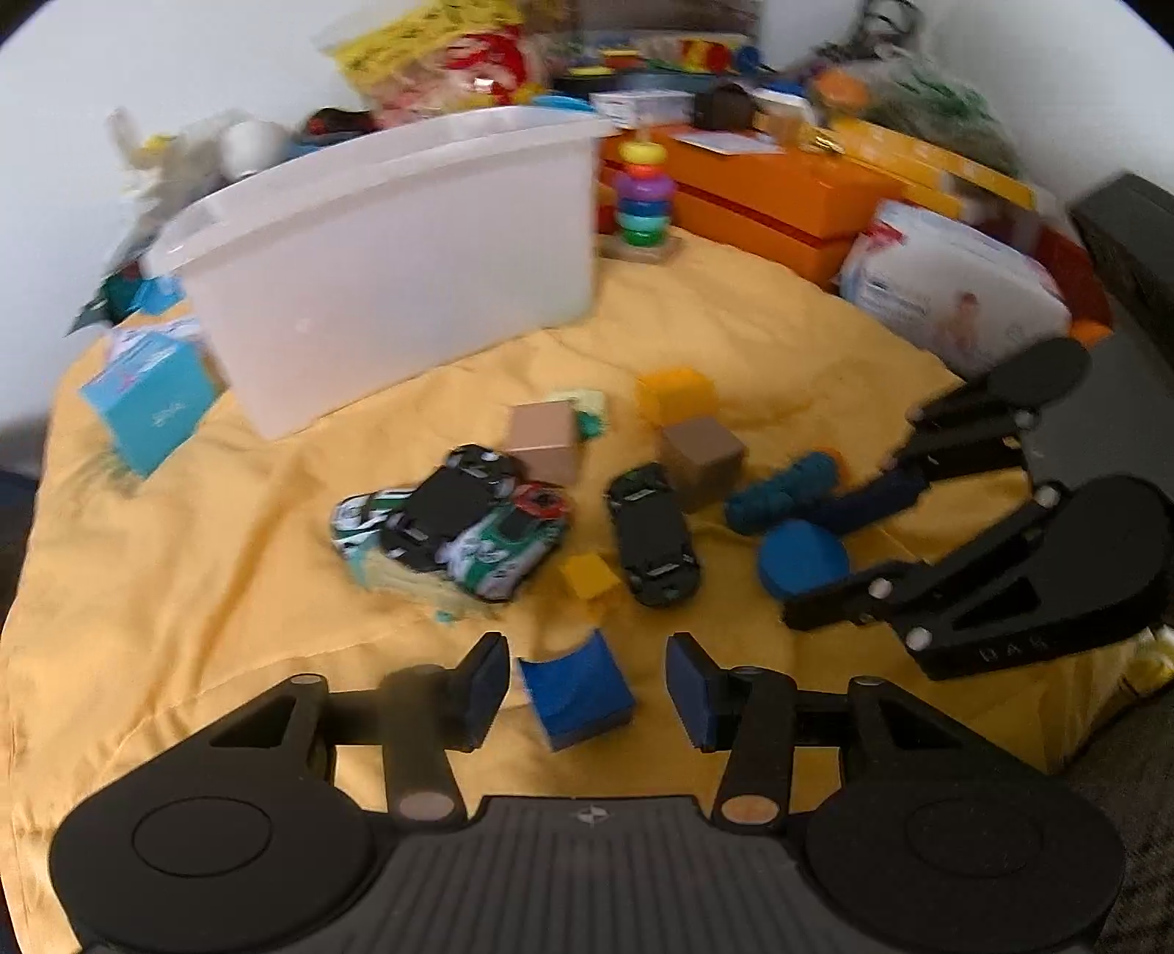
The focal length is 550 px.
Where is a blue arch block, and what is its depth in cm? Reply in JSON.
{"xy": [577, 694], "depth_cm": 17.2}
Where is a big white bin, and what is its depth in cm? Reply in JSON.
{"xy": [397, 294], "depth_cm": 26.8}
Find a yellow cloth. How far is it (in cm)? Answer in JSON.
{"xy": [221, 588], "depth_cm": 20.6}
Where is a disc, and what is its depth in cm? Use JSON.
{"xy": [804, 562], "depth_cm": 19.7}
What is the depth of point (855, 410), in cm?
26.9
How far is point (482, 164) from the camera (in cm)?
23.5
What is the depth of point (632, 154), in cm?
35.8
